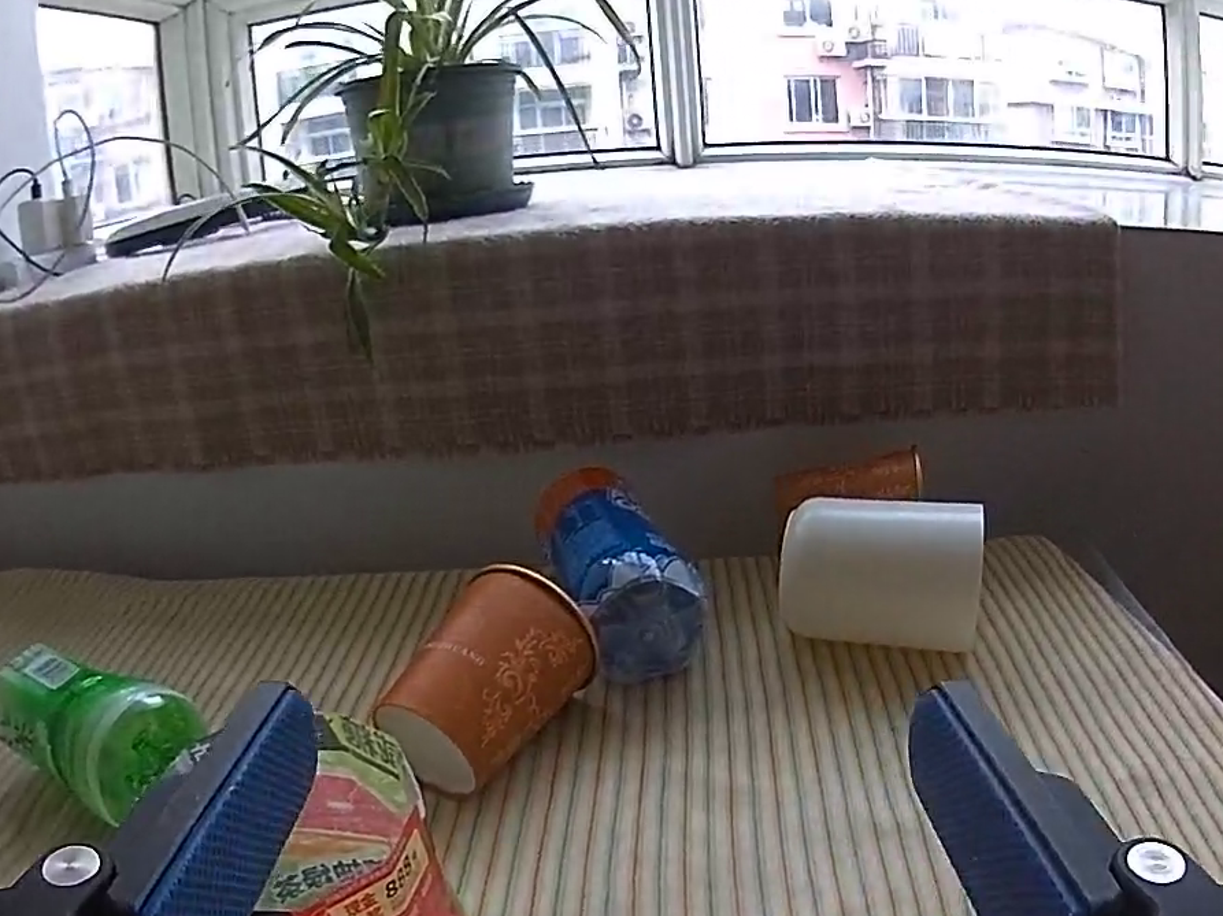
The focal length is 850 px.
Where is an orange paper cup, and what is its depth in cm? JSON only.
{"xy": [511, 648], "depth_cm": 33.2}
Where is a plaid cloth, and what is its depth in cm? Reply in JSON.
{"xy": [626, 319], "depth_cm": 49.2}
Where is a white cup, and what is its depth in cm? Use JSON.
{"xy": [870, 574], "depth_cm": 37.5}
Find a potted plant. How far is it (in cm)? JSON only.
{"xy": [466, 110], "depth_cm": 58.4}
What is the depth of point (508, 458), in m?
0.525
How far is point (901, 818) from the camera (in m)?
0.293
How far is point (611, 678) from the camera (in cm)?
39.6
